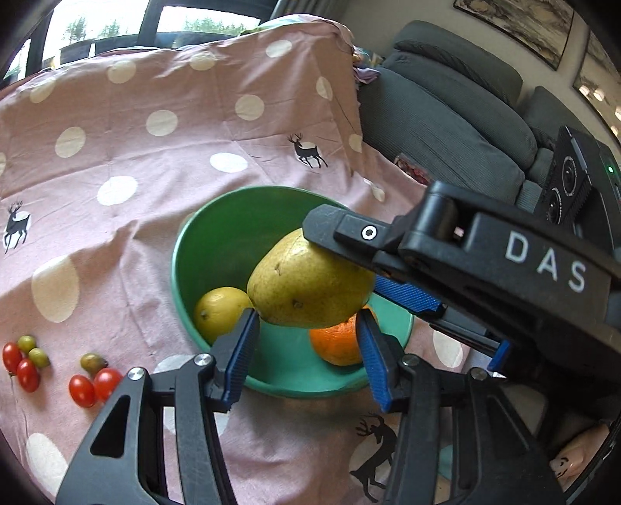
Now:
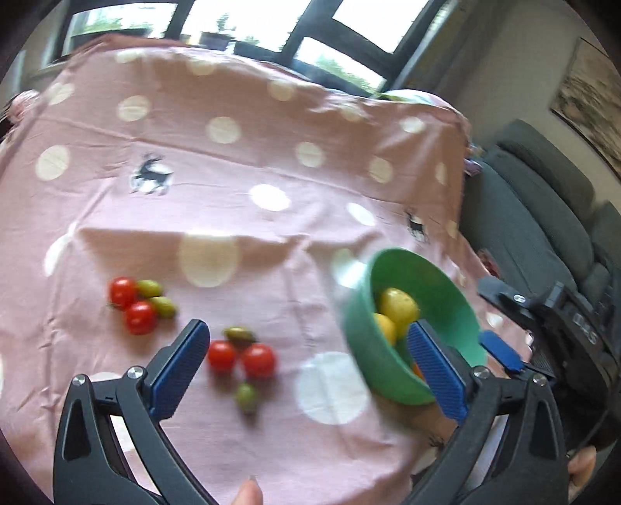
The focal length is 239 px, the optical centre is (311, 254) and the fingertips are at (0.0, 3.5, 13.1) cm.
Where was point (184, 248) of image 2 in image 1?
[36, 291]
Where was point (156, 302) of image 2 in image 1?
[31, 355]
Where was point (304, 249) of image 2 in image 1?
[133, 238]
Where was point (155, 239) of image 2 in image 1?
[16, 294]
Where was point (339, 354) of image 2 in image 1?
[178, 358]
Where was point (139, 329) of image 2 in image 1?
[30, 386]
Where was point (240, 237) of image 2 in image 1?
[72, 255]
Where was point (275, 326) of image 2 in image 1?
[121, 340]
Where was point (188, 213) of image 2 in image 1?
[41, 250]
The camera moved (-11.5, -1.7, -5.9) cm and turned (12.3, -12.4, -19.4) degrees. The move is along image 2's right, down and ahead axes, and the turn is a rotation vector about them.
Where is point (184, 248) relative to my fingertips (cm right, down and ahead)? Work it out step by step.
In image 1: (36, 291)
Lens distortion: too large to triangulate
Depth by eye ≈ 22.3 cm
Right of the camera ≈ -13.2 cm
Down from the camera ≈ -0.6 cm
From the fingertips = (right, down, depth) − fingertips = (-13.2, -0.6, 22.3) − (0.0, 3.5, 13.1) = (-13.2, -4.1, 9.2) cm
Between the fingers? no
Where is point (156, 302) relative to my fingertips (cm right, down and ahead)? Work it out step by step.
In image 1: (31, 355)
Lens distortion: too large to triangulate
Depth by eye ≈ 18.0 cm
Right of the camera ≈ -14.0 cm
Down from the camera ≈ 4.4 cm
From the fingertips = (right, down, depth) − fingertips = (-14.0, 4.4, 18.0) − (0.0, 3.5, 13.1) = (-14.0, 0.9, 4.9) cm
Between the fingers? no
